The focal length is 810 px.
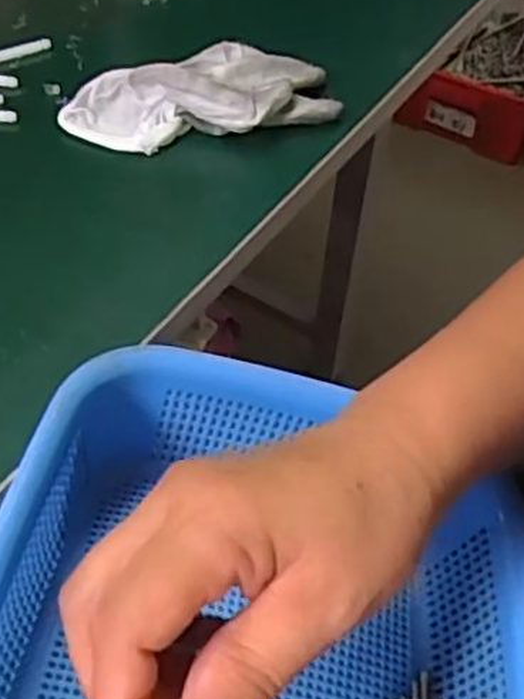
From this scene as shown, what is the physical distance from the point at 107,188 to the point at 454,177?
3.594 ft

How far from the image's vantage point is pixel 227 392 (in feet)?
1.212

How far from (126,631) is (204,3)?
475 millimetres

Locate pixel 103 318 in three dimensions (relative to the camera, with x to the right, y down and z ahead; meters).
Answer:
(-0.073, -0.014, 0.368)

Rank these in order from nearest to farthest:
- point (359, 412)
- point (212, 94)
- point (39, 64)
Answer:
point (359, 412) → point (212, 94) → point (39, 64)

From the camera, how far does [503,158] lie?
1.560m

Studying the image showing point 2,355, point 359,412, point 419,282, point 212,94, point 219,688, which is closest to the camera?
point 219,688

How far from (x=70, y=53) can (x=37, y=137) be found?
0.281ft

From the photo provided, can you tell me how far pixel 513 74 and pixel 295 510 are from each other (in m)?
1.484

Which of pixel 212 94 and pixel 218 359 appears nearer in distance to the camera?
pixel 218 359

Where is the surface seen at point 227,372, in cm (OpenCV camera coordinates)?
(-1.6, 1.0, 36.7)

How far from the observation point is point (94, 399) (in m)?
0.347

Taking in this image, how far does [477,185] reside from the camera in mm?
1442

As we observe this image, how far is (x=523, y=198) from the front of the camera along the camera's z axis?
58.52 inches

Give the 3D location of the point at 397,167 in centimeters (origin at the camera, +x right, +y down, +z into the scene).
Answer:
(22.2, -30.1, 134.3)

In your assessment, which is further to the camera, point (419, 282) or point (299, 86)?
point (419, 282)

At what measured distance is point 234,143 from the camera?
0.459 m

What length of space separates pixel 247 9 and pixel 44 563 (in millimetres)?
423

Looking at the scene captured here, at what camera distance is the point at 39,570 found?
1.119 ft

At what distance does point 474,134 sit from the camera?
5.140ft

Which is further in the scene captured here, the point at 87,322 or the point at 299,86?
the point at 299,86

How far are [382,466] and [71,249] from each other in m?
0.222

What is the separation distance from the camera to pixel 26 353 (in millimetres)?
361
